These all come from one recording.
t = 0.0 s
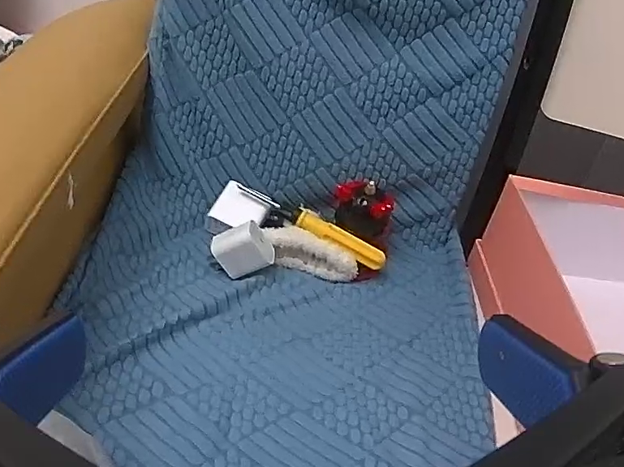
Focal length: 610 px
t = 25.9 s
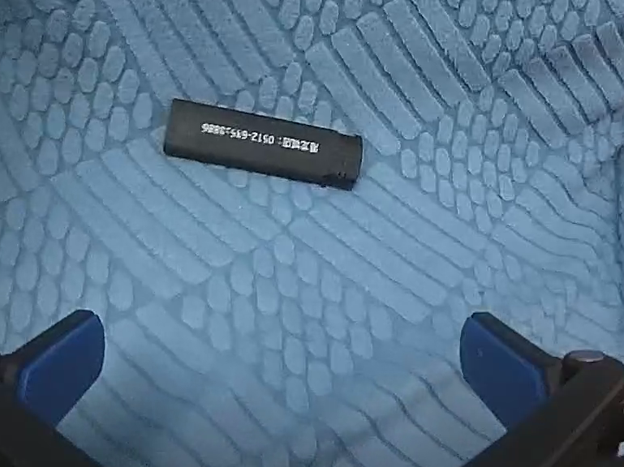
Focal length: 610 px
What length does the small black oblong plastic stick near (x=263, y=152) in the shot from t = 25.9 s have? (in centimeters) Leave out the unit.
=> 8.1
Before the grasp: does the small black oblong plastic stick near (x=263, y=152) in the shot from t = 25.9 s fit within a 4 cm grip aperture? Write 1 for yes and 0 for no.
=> 1
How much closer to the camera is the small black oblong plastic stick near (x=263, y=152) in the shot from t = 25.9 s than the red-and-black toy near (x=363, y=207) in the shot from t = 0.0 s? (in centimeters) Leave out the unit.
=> 33.6
